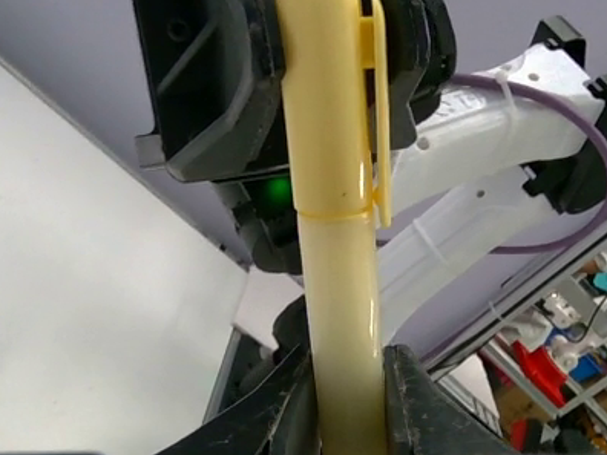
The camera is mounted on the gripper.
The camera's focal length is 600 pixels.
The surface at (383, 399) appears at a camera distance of 99 millimetres.
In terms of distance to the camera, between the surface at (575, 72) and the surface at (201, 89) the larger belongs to the surface at (575, 72).
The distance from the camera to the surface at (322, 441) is 91 millimetres.
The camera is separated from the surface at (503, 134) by 366 millimetres.
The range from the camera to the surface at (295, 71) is 98 millimetres.
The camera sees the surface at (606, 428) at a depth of 4040 millimetres.
